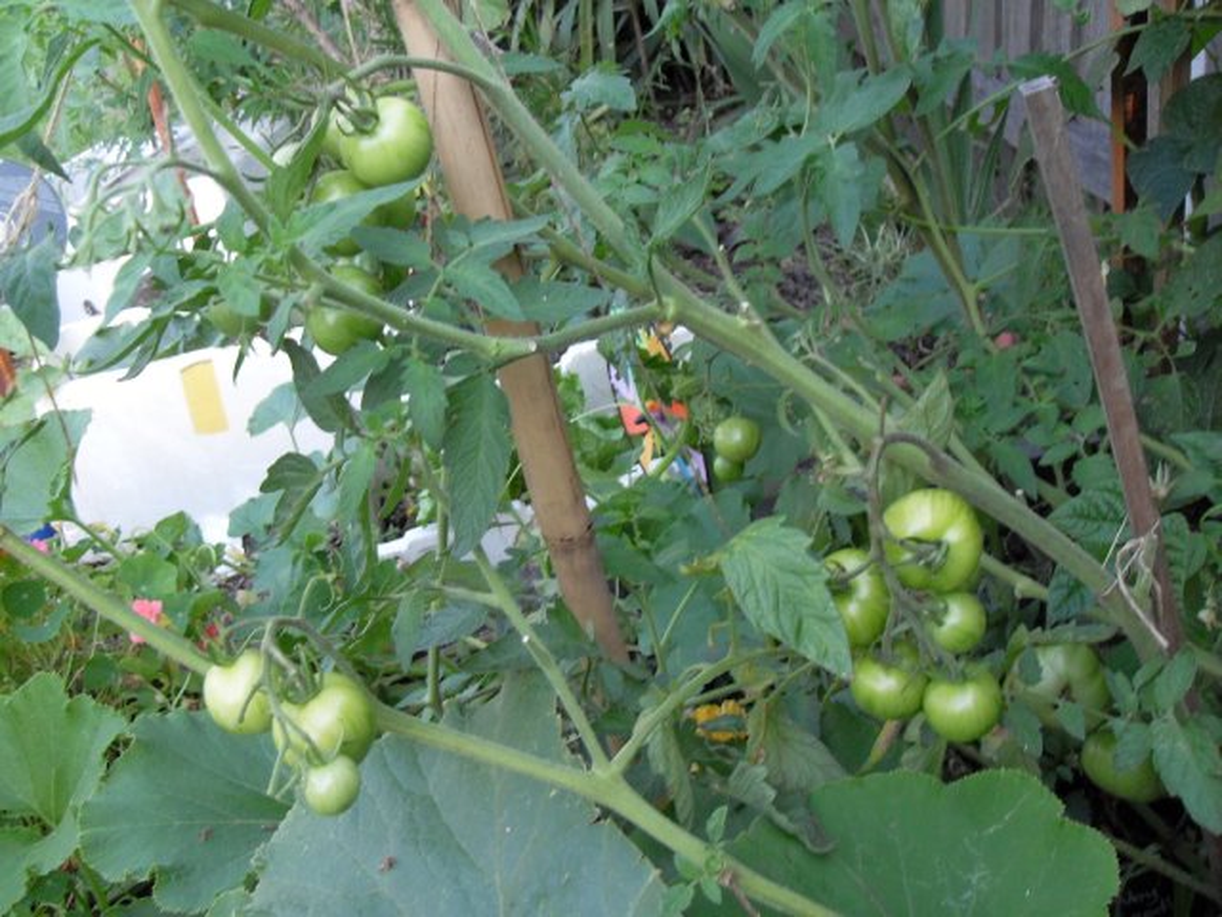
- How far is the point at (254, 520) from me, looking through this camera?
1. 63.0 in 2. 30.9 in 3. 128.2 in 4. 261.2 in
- 1
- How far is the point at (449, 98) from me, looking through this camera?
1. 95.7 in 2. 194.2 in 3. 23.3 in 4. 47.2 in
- 4
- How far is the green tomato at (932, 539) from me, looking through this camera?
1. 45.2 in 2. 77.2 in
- 1
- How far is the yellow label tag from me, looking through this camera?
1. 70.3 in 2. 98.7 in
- 1
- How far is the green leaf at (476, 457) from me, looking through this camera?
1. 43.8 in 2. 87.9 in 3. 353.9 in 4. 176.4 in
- 1
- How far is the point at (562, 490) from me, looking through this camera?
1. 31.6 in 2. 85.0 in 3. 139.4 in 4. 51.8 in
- 4
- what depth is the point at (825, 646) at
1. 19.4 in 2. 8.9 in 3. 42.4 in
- 3
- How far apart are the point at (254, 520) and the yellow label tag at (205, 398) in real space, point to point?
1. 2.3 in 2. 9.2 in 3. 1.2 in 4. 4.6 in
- 2
